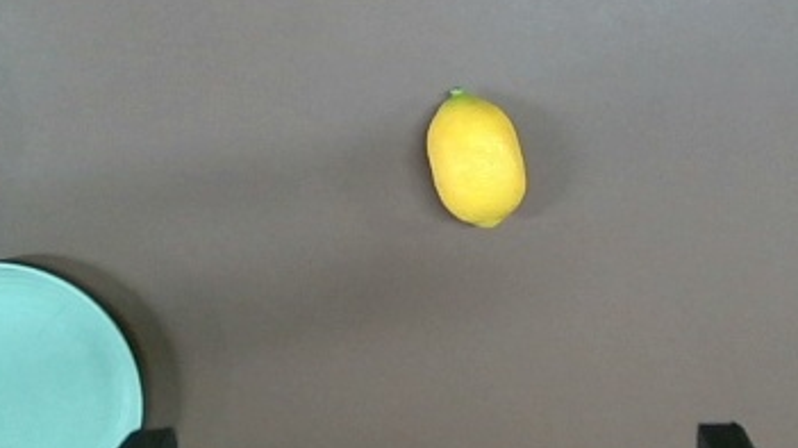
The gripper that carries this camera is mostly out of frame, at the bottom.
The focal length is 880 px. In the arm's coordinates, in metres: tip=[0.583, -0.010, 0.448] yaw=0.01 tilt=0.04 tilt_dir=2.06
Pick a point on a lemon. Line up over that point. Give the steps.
Lemon: at (476, 158)
Spot straight below the gripper: (486, 163)
Gap right in the picture ~ -0.006 m
Gap up in the picture ~ 0.004 m
Picture right, in the arm's axes = (cos(yaw), sin(yaw)) = (cos(0.01), sin(0.01)) = (1.000, 0.010)
Picture up, in the arm's axes = (-sin(yaw), cos(yaw)) = (-0.010, 1.000)
Move = gap right * picture right + gap up * picture up = -0.006 * (1.000, 0.010) + 0.004 * (-0.010, 1.000) = (-0.006, 0.004) m
Target = tip + move = (0.583, -0.010) + (-0.006, 0.004) = (0.577, -0.006) m
Distance to move = sqrt((-0.006)**2 + 0.004**2) = 0.007 m
Lined up to begin with (within 0.02 m)? 0.007 < 0.02, so yes
